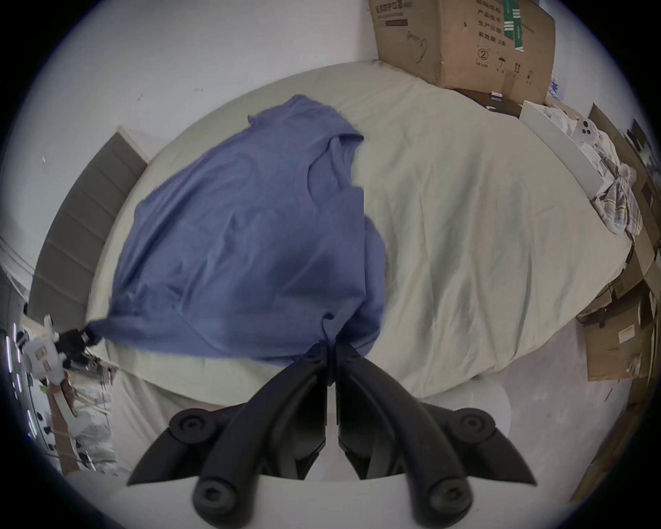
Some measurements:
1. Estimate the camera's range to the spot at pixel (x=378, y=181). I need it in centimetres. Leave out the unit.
21.7
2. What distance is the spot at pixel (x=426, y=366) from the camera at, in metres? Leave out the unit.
0.132
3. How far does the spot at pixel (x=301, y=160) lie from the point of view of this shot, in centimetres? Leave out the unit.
25.8
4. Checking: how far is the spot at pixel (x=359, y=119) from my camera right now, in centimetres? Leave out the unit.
28.9
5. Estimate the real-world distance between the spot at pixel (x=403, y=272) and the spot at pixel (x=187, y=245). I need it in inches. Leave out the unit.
12.1
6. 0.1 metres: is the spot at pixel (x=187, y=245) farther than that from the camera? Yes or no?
Yes.
